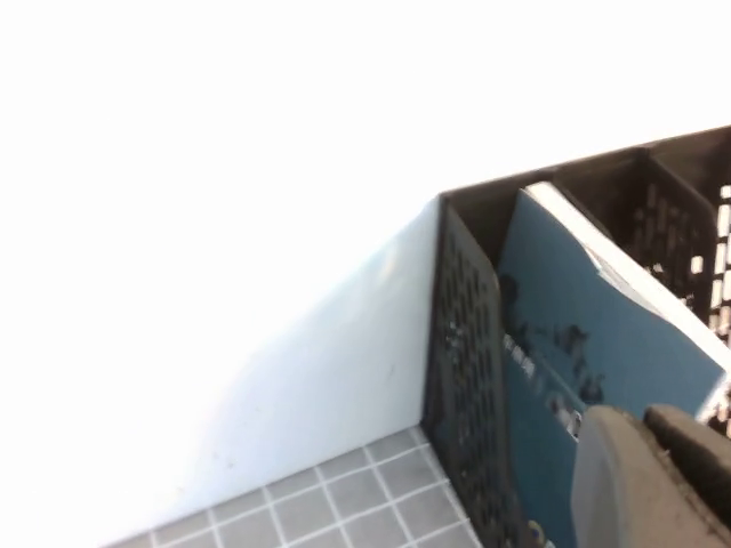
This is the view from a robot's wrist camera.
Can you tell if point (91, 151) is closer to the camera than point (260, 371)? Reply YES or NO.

YES.

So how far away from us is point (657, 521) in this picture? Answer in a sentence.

The depth is 7.6 cm.

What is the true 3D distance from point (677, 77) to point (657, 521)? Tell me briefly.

Approximately 49.0 cm.

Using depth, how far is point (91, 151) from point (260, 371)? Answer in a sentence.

I get 23.2 cm.

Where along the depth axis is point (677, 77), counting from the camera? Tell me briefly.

Close to 49.3 cm.

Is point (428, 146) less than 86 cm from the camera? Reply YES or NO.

YES.

